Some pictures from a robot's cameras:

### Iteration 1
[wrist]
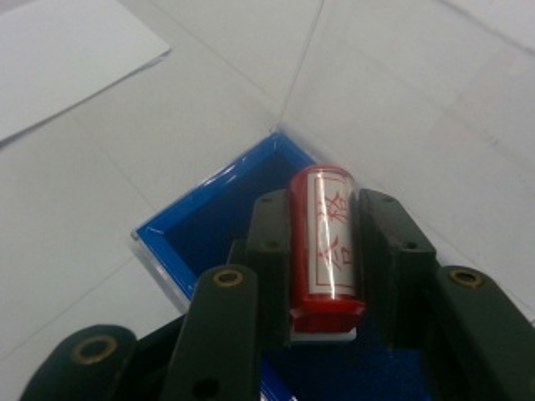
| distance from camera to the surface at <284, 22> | 247 mm |
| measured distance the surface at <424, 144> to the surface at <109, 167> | 170 mm |

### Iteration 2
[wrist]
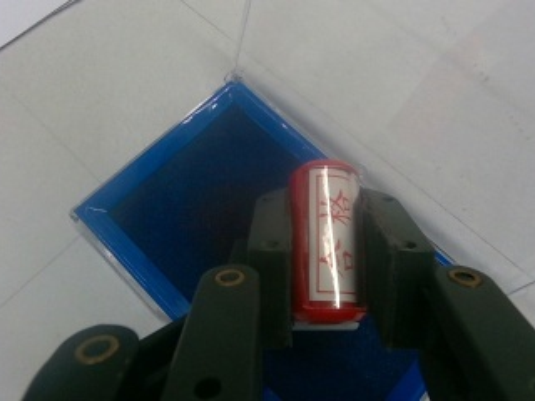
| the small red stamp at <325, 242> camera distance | 90 mm |
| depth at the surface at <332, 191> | 95 mm |
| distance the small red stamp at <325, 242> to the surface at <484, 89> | 139 mm |
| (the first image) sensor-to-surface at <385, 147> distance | 196 mm |
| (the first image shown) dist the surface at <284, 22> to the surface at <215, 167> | 124 mm |

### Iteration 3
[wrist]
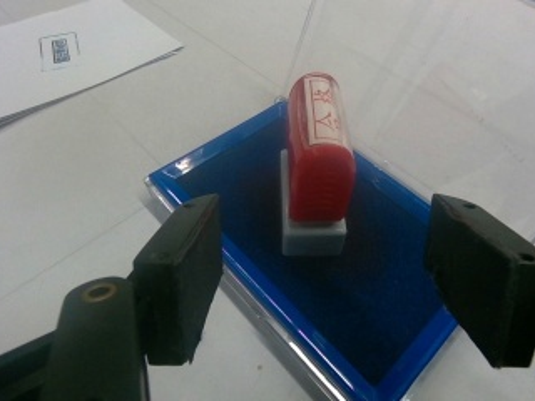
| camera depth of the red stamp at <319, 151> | 113 mm |
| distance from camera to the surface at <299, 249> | 141 mm |
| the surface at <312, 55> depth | 254 mm |
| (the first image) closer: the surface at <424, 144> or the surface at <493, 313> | the surface at <493, 313> |
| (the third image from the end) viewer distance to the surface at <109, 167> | 195 mm |
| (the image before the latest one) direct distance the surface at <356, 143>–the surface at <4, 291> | 156 mm |
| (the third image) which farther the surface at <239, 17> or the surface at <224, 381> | the surface at <239, 17> |
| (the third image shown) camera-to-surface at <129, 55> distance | 251 mm |
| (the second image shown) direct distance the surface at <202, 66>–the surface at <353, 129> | 79 mm |
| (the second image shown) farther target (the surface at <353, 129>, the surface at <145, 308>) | the surface at <353, 129> |
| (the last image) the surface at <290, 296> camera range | 134 mm |
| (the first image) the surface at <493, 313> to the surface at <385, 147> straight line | 149 mm |
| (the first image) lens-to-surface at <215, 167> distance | 194 mm |
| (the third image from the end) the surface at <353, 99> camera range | 214 mm |
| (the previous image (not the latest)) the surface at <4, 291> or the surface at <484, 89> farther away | the surface at <484, 89> |
